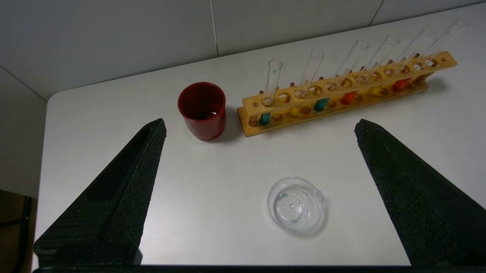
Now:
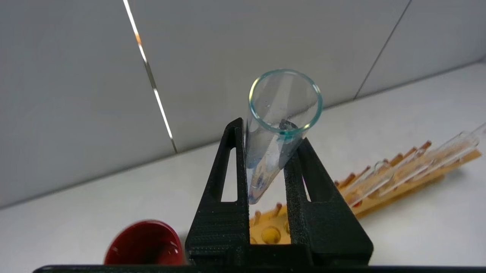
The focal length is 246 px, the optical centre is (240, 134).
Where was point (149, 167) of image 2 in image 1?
[198, 63]
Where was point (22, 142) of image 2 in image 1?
[122, 26]
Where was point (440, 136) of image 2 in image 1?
hidden
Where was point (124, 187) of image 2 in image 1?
[181, 75]
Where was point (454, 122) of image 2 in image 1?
[455, 49]
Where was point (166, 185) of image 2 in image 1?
[210, 76]
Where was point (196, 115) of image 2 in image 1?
[237, 21]
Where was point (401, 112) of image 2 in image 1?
[408, 38]
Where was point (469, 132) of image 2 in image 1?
[465, 58]
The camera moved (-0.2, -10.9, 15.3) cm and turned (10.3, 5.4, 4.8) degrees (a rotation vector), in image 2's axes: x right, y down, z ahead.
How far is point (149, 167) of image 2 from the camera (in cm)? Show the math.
Match in image 1: (198, 63)
Lens distortion: small
Without the rotation = (198, 63) rotated by (-10.3, -5.4, -4.8) degrees = (172, 113)
Parallax in y = 113 - 167 = -54 px
Pixels from centre = 113 - 134 = -21 px
Depth = (focal length * move down - pixels from centre * move ahead) / parallax = (246 * (-10.9) - (-21) * 15.3) / (-54) = (-2681.4 - (-321.3)) / (-54) = -2360.1 / (-54) = 43.7 cm
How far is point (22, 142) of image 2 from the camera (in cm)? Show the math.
Match in image 1: (122, 26)
Lens distortion: small
Without the rotation = (122, 26) rotated by (-10.3, -5.4, -4.8) degrees = (93, 82)
Parallax in x = 93 - 22 = 71 px
Pixels from centre = 93 - 240 = -147 px
Depth = (focal length * move right - pixels from centre * move ahead) / parallax = (246 * (-0.2) - (-147) * 15.3) / 71 = (-49.2 - (-2249.1)) / 71 = 2199.9 / 71 = 31.0 cm
